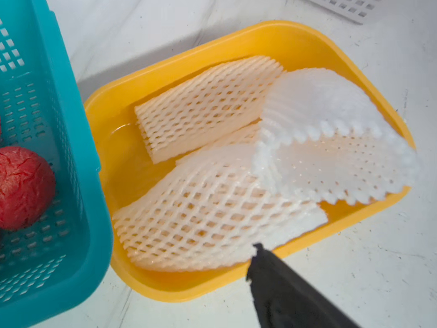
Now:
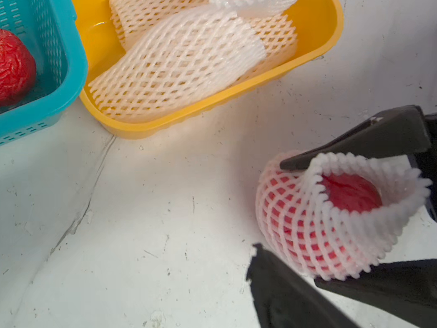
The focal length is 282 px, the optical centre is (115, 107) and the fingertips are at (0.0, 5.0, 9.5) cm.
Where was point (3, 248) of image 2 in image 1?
out of view
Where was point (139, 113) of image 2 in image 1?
[172, 261]
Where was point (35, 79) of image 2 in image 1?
[54, 194]
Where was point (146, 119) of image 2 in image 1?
[180, 268]
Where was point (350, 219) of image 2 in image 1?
out of view
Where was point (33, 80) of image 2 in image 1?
[52, 196]
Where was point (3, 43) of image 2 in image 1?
[19, 171]
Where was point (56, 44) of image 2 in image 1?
[76, 191]
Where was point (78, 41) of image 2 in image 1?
[100, 201]
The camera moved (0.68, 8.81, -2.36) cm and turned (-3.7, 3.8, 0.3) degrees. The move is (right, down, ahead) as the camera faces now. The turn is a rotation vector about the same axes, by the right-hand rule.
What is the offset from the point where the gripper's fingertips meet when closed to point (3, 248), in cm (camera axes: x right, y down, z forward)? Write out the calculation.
Match in image 1: out of view, so can't triangulate
Depth by eye ≈ 24.9 cm
Right of the camera ≈ -9.9 cm
Down from the camera ≈ 11.7 cm
From the fingertips = (right, down, depth) - fingertips = (-9.9, 11.7, 24.9) - (0.0, 5.0, 9.5) = (-9.9, 6.7, 15.4) cm
Between the fingers? no
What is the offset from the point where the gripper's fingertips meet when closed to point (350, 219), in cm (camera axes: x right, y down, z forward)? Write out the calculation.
Match in image 1: out of view, so can't triangulate
Depth by eye ≈ 16.1 cm
Right of the camera ≈ 13.5 cm
Down from the camera ≈ 6.0 cm
From the fingertips = (right, down, depth) - fingertips = (13.5, 6.0, 16.1) - (0.0, 5.0, 9.5) = (13.5, 1.0, 6.6) cm
Between the fingers? no
